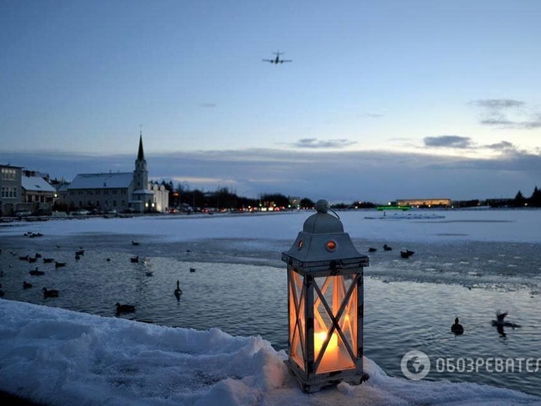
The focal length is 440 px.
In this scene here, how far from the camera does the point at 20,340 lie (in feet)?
27.2

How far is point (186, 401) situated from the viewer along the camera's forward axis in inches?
234

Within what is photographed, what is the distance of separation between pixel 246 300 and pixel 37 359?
31.4 ft

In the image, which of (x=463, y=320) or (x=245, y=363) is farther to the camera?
(x=463, y=320)

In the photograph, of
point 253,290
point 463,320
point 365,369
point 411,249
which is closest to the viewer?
point 365,369

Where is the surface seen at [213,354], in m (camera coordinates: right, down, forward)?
(-0.99, 2.65, 7.71)

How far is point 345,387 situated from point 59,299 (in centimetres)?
1411

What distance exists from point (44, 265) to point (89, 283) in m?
7.66

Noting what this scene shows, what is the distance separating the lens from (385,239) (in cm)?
4497

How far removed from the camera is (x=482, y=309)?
48.1 feet

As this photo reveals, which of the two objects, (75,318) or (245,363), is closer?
(245,363)

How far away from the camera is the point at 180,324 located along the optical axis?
43.5 ft

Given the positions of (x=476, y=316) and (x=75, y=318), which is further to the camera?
(x=476, y=316)

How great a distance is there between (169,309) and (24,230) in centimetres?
4960

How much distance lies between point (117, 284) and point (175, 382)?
14434mm

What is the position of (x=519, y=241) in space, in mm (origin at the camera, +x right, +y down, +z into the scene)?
(22614, 3537, 39637)

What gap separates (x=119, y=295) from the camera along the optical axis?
1757 cm

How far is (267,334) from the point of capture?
12.1m

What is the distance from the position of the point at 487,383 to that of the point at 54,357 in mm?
8210

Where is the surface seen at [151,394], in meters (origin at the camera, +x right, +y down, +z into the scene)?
(-1.69, 2.73, 6.28)

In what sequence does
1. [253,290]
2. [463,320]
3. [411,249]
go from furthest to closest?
[411,249], [253,290], [463,320]

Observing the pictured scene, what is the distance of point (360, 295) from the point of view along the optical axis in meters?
6.05

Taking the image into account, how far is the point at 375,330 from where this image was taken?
12.4m
